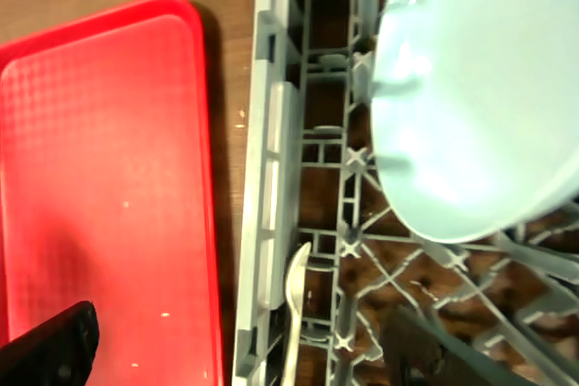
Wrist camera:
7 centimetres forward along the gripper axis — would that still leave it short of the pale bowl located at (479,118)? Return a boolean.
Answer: true
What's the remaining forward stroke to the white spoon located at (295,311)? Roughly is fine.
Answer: roughly 13 centimetres
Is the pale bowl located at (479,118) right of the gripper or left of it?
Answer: right
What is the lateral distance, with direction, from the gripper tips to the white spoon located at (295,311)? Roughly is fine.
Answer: right 4 centimetres
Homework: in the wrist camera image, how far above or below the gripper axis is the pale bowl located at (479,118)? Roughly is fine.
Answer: up 3 centimetres
